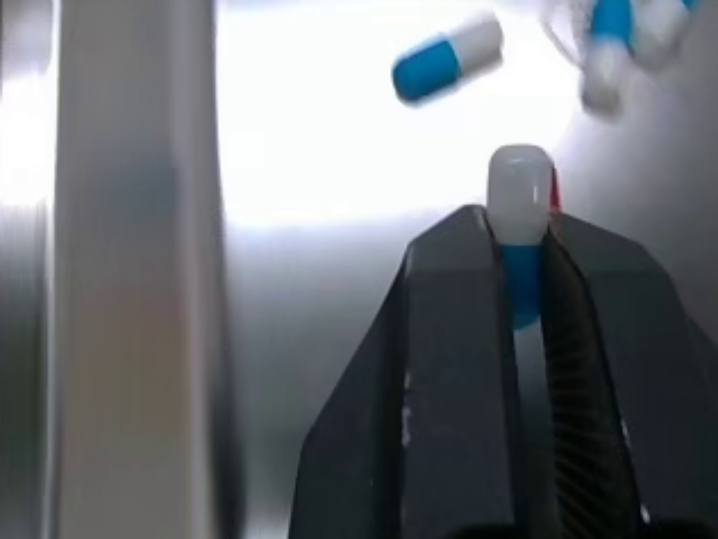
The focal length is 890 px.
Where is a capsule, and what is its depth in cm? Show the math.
Position in the image: (457, 55)
Edge pixels: (395, 85), (501, 32)
Size in the image = sqrt((501 - 395)^2 + (85 - 32)^2) = 119 px
True size: about 2.1 cm
Depth = focal length * true size / size in the image = 890 * 2.1 / 119 = 15.7 cm
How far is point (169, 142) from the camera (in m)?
0.145
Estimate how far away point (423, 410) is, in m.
0.065
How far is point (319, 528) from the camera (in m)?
0.061
